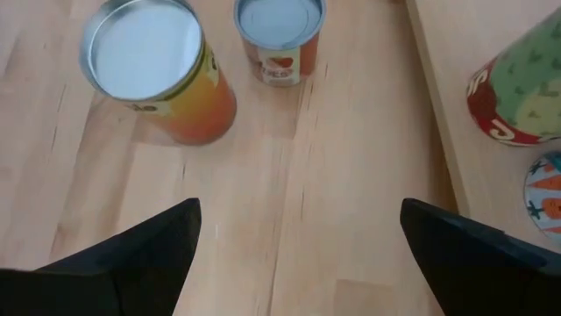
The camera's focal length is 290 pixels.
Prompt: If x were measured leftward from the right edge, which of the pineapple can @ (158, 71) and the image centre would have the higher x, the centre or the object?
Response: the object

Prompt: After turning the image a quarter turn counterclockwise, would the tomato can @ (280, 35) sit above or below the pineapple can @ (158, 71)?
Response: above

